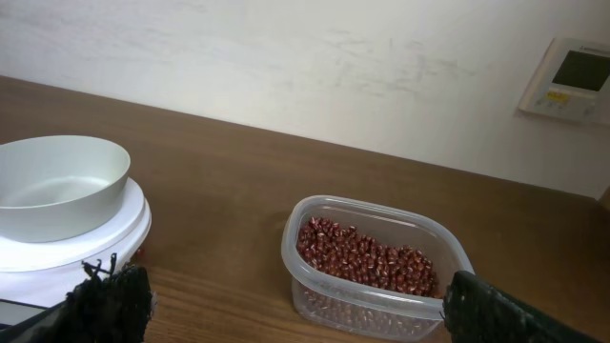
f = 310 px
Question: Is the gap between the fingertips and the bowl near (x=62, y=171) smaller than 76cm? Reply YES or NO.
Answer: YES

